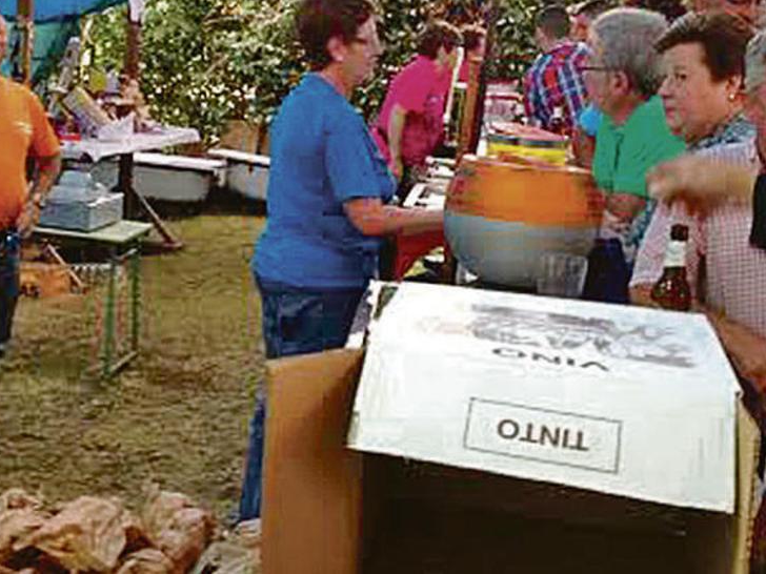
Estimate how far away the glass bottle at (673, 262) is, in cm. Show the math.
Edge pixels: (674, 224), (673, 310)
True size: about 15.6 cm
Size in the image = sqrt((674 - 673)^2 + (310 - 224)^2) = 86 px
Focal length: about 1300 px
Distance = focal length * true size / size in the image = 1300 * 15.6 / 86 = 235.8 cm
